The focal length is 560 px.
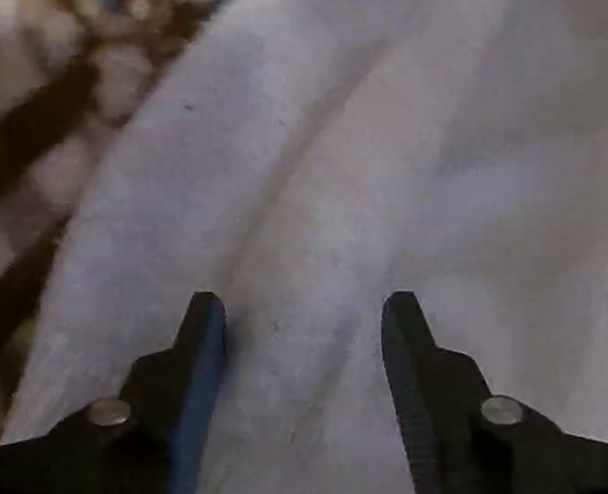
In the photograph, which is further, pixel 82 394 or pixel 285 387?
pixel 285 387

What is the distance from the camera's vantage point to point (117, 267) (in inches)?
4.82

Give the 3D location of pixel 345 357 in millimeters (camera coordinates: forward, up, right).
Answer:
(158, -32, 12)

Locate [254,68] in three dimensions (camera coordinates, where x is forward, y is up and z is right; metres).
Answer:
(0.137, 0.045, -0.013)

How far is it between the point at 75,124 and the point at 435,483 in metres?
0.105

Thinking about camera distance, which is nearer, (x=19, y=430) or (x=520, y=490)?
(x=520, y=490)

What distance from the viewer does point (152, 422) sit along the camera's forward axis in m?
0.080

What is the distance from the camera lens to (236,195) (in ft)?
0.457

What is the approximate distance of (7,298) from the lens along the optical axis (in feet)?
0.377

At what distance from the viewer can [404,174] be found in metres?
0.163

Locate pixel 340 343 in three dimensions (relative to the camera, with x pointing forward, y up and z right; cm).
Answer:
(15.4, -2.7, 1.0)

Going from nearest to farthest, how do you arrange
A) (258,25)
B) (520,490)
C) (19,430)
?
(520,490), (19,430), (258,25)

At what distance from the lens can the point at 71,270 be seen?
0.117 m

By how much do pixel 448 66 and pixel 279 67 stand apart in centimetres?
5.9

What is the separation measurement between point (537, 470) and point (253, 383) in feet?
0.278

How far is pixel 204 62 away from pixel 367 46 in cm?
5.5

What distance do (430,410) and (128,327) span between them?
72 millimetres

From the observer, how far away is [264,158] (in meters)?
0.142

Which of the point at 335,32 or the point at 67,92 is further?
the point at 335,32

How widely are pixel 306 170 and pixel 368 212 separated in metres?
0.023

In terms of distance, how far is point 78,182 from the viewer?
121 mm

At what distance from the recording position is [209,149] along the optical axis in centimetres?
13.3

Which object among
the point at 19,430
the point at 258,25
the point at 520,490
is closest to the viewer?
the point at 520,490
